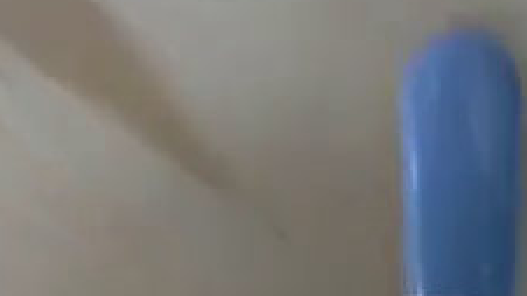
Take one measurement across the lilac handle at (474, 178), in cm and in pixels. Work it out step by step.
Real size ≈ 1.8 cm
Edges: (402, 178), (518, 178)
Size in the image = 518 - 402 = 116 px
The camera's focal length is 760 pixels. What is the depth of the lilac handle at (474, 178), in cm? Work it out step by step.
Distance = focal length · real size / size in the image = 760 · 1.8 / 116 = 11.8 cm
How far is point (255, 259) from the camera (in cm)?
12.6
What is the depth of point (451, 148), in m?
0.117
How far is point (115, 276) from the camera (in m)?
0.128
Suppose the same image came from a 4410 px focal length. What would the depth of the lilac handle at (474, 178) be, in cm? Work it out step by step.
Distance = focal length · real size / size in the image = 4410 · 1.8 / 116 = 68.4 cm
